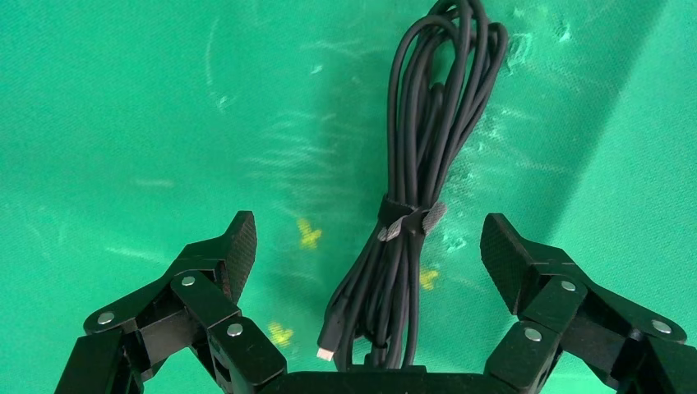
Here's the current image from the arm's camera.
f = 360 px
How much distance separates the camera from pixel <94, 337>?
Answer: 8.5 centimetres.
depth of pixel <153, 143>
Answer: 18.5 centimetres.
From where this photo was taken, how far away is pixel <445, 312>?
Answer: 19.2 centimetres.
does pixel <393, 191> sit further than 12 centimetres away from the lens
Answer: Yes.
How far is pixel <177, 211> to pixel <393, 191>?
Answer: 11.7 centimetres.
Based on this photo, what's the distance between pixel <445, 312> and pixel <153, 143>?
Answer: 17.8 centimetres.
